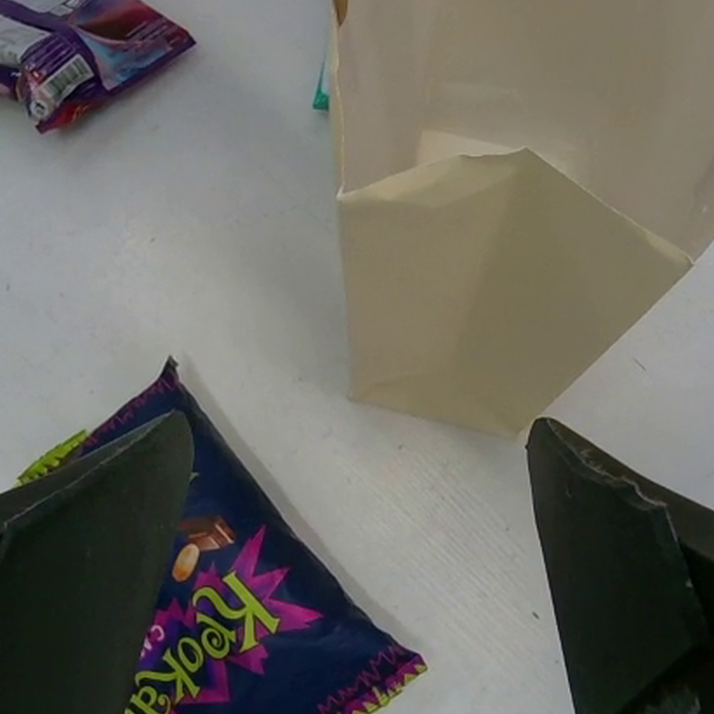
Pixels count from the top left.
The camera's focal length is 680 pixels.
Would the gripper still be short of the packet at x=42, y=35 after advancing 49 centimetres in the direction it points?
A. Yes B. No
B
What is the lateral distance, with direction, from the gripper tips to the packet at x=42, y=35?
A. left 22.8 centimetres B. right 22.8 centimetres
A
